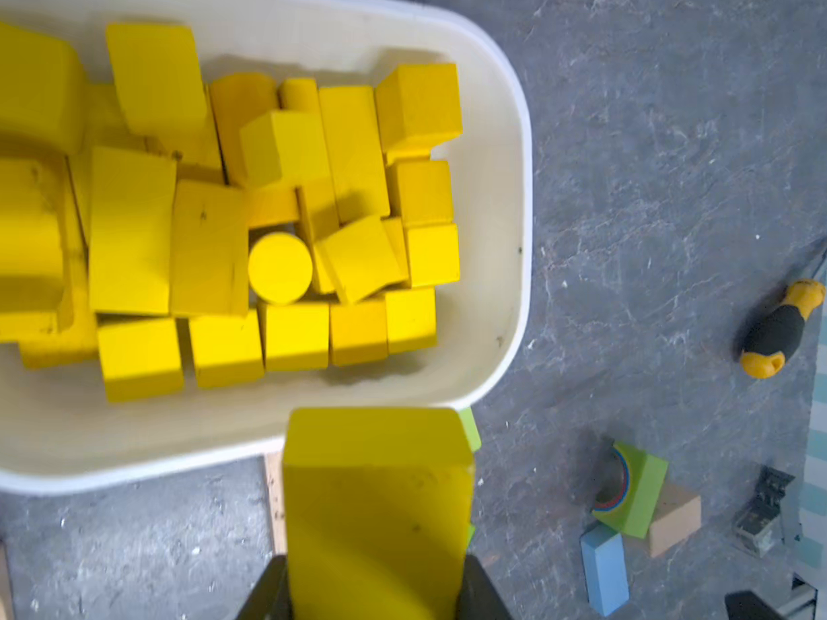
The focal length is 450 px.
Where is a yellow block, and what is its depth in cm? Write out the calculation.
Position in the image: (208, 215)
Edges: (209, 182), (209, 314)
Size in pixels = 314 - 182 = 132 px
Actual size ≈ 5.4 cm
Distance from the camera = focal length * actual size / size in pixels = 450 * 5.4 / 132 = 18.4 cm
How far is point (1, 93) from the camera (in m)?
0.148
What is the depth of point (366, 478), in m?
0.071
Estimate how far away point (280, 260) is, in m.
0.206
